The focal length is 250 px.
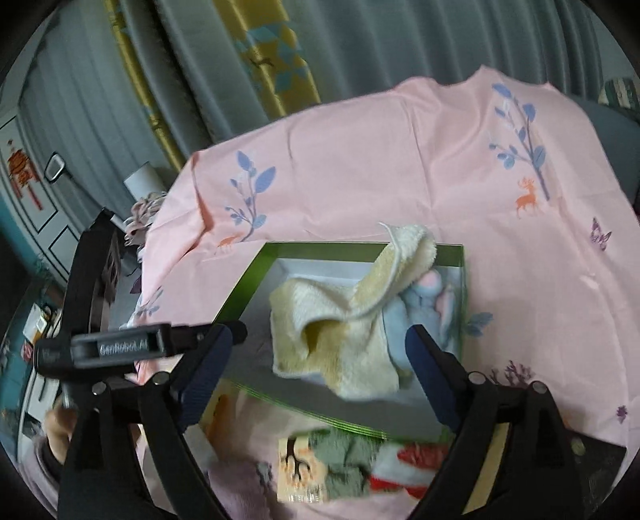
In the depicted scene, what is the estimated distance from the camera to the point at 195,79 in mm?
674

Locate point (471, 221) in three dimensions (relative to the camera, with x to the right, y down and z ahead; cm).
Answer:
(23.8, -6.5, 33.5)

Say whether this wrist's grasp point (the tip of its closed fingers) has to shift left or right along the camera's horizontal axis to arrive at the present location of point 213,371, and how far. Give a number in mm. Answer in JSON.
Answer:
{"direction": "left", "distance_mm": 43}

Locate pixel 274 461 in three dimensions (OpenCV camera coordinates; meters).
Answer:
(-0.050, 0.215, 0.195)

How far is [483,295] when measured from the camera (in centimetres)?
25.4

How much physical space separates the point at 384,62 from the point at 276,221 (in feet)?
2.17

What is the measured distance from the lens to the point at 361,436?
16.3 cm

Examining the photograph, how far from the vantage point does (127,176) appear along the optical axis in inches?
40.87

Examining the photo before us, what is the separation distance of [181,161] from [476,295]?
1.20 m

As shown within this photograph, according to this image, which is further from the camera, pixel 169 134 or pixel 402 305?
pixel 169 134

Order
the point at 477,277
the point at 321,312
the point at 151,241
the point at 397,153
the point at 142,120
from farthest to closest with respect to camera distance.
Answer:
1. the point at 142,120
2. the point at 151,241
3. the point at 397,153
4. the point at 477,277
5. the point at 321,312

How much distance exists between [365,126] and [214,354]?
0.45 m

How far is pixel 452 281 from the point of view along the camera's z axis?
223 mm

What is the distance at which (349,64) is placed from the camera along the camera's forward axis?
2.020ft

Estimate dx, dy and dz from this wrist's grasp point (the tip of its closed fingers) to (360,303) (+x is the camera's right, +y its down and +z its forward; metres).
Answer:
(0.031, -0.002, 0.070)

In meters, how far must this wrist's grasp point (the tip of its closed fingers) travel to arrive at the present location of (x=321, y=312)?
0.07

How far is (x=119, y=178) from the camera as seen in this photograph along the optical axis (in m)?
1.05

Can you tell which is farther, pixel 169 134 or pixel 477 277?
pixel 169 134

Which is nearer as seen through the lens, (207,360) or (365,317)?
(207,360)

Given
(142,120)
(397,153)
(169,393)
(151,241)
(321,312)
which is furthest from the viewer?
(142,120)

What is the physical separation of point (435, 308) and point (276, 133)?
0.45m

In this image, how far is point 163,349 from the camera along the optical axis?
4.16 inches

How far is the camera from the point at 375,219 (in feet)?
1.40

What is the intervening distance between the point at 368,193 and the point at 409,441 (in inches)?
15.43

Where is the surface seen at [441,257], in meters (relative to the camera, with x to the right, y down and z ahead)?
(0.134, -0.005, 0.252)

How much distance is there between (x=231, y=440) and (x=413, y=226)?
311 millimetres

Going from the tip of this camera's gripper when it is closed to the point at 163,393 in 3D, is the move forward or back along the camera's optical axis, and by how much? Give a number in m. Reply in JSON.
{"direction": "back", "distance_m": 0.071}
